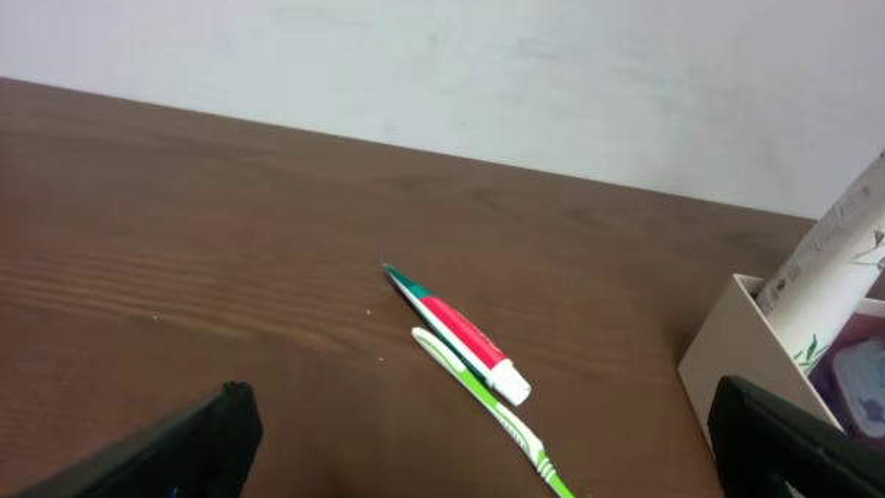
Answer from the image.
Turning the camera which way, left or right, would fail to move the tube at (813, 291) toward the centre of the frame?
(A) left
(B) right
A
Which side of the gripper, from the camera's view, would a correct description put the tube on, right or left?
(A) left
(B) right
B
